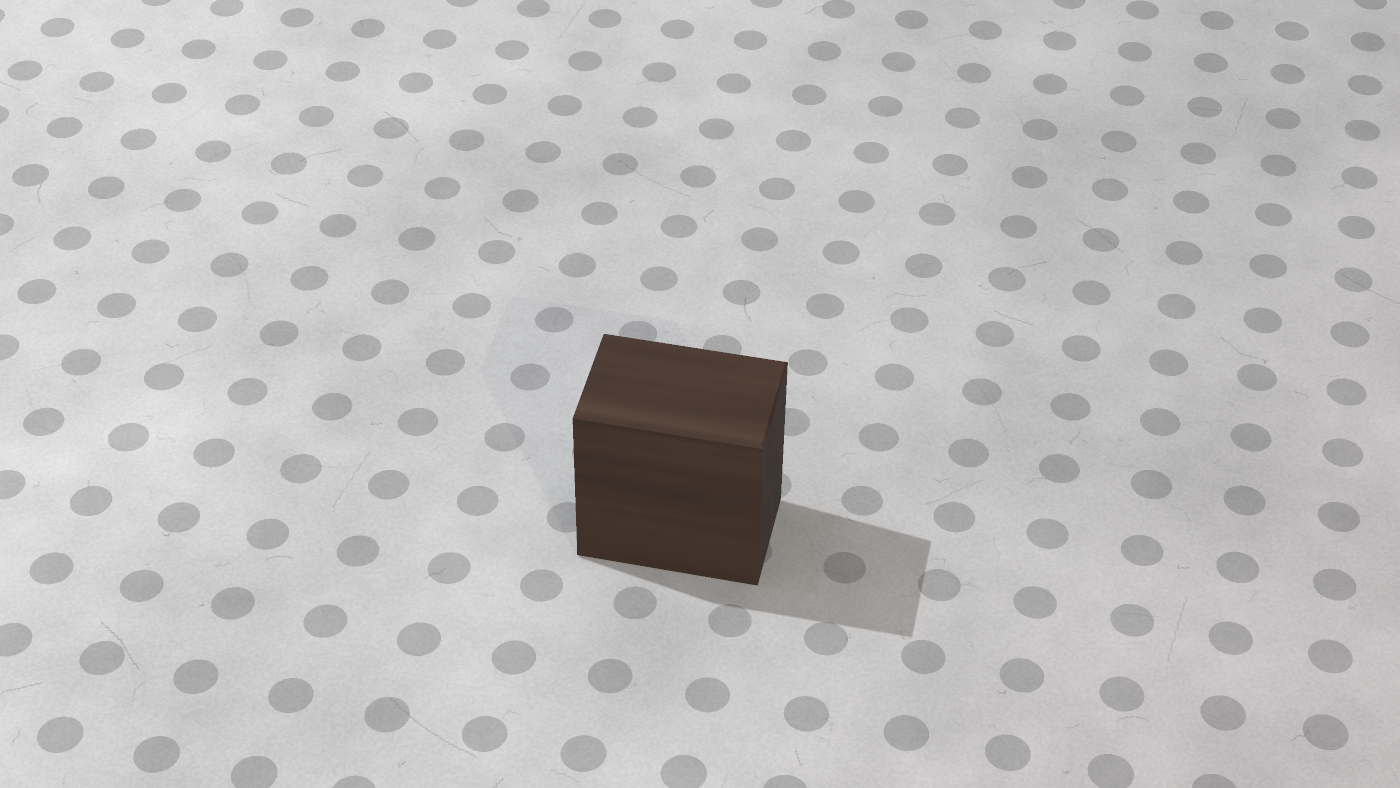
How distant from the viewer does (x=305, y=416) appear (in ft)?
1.901

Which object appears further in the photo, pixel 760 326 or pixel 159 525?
pixel 760 326

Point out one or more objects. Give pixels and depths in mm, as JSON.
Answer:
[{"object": "block", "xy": [679, 458], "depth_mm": 518}]

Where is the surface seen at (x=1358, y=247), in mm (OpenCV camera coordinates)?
(173, -38, 630)

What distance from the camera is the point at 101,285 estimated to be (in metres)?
0.613

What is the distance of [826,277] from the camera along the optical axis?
2.030 ft

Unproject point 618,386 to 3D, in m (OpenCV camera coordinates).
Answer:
(-0.018, -0.002, 0.524)

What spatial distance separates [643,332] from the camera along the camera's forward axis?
60.3cm

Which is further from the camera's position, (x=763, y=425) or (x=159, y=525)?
(x=159, y=525)

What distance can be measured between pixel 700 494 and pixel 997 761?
0.281ft

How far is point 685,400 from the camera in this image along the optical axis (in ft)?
1.708

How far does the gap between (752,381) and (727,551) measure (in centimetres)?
3.9

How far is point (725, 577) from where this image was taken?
54.1 centimetres

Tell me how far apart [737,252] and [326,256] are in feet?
0.350

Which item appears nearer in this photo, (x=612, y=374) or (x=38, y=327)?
(x=612, y=374)

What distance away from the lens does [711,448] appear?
1.687ft

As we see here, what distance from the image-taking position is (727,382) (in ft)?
1.722

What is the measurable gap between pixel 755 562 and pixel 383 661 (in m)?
0.085
